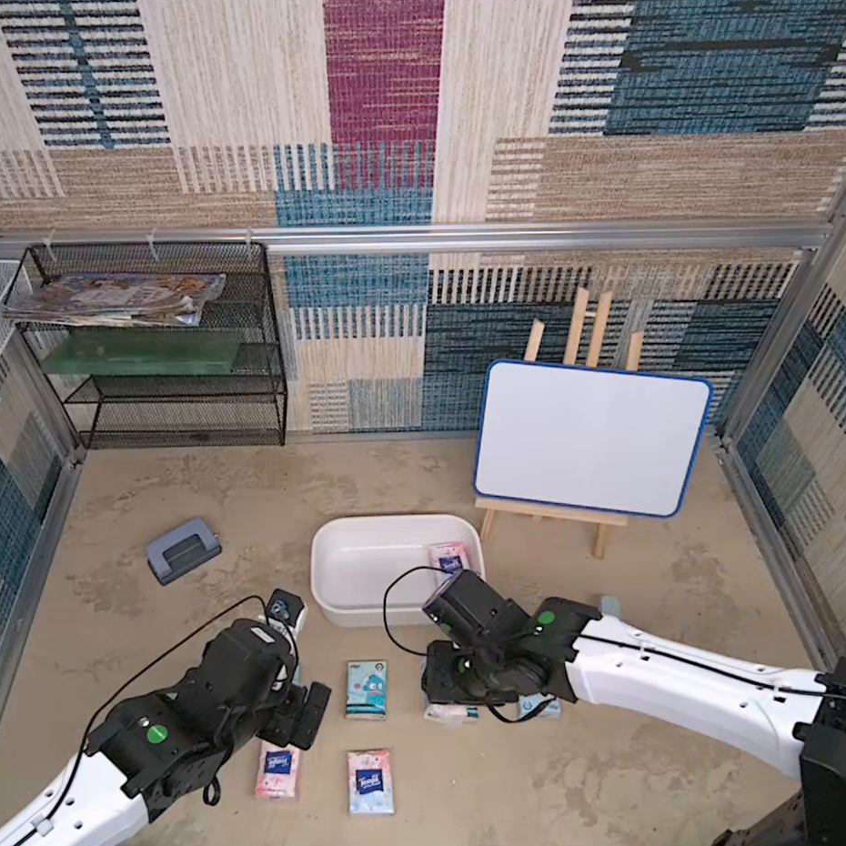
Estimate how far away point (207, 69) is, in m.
0.80
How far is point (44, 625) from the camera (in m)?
1.00
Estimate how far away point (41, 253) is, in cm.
93.6
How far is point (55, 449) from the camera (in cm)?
122.5
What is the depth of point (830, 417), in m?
1.00
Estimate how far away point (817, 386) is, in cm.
103.3
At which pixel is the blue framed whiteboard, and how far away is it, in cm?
(545, 432), 95.4 cm
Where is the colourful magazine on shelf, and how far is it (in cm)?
(143, 298), 87.2 cm
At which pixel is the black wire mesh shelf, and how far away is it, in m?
(148, 344), 1.093 m
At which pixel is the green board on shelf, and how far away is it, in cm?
(74, 350), 103.1 cm
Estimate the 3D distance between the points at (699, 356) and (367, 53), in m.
0.72
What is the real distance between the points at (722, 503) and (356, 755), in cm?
73.4
